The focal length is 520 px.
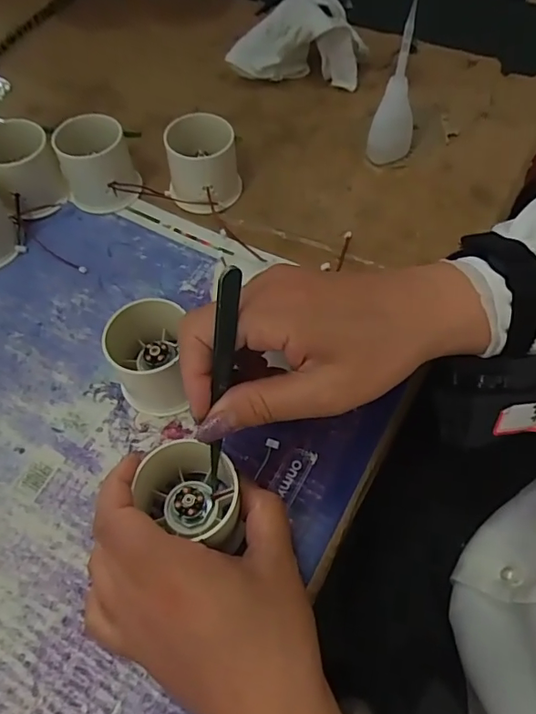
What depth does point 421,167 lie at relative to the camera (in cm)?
41.5

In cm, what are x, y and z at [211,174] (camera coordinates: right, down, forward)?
(-4.1, -13.3, 37.6)

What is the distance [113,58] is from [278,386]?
0.428m

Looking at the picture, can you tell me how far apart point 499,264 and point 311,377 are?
0.112 metres

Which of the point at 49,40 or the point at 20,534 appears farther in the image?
the point at 49,40

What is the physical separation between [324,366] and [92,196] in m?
0.267

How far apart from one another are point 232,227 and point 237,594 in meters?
0.267

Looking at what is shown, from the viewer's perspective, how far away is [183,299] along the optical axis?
361 mm

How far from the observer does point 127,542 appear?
0.713 ft

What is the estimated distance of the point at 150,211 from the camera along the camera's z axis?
0.404m

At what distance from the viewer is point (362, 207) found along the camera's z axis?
0.397 meters

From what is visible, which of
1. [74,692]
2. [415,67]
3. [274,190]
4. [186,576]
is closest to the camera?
[186,576]

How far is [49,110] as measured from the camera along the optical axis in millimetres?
459

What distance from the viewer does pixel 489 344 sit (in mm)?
249

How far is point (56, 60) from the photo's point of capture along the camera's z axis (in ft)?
1.602

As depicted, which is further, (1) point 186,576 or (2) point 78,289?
(2) point 78,289

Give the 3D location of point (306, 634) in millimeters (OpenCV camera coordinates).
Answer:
(16, 116, 215)

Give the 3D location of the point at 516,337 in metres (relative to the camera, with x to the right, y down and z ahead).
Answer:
(0.120, -0.009, 0.250)

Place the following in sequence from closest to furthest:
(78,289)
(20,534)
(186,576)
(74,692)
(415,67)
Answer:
(186,576) → (74,692) → (20,534) → (78,289) → (415,67)

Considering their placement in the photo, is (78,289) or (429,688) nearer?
(429,688)

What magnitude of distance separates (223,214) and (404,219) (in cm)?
13.7

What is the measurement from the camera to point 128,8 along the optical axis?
21.83 inches

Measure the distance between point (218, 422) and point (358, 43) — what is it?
40.0 centimetres
